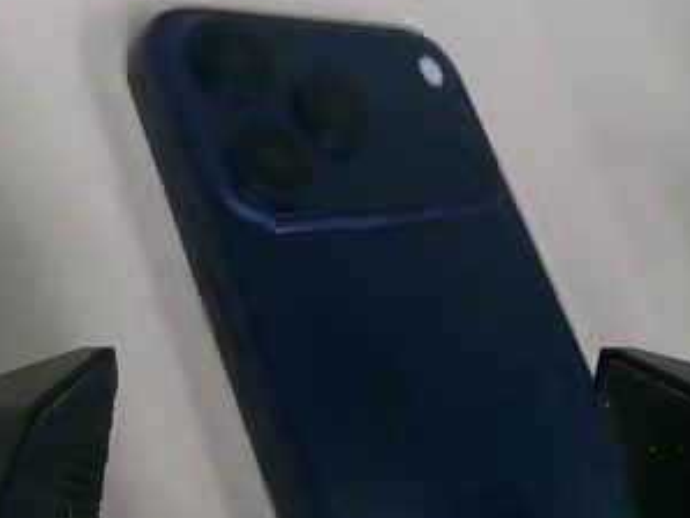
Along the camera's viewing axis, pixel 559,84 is 23.7 centimetres out.
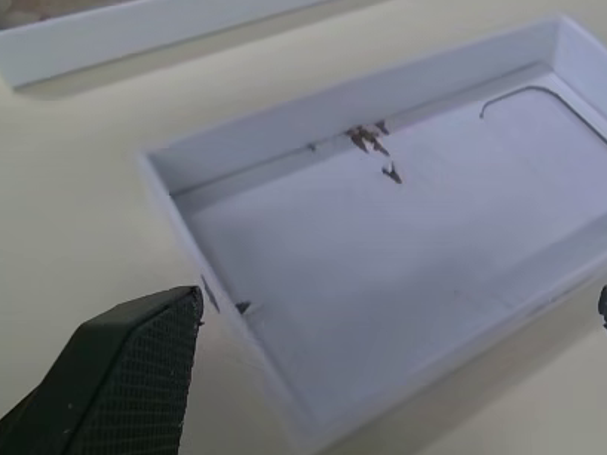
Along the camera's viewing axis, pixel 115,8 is 21.3 centimetres out.
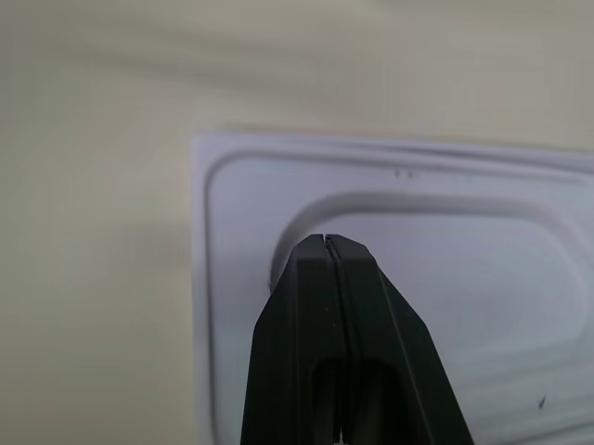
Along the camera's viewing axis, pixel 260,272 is 10.1 centimetres out.
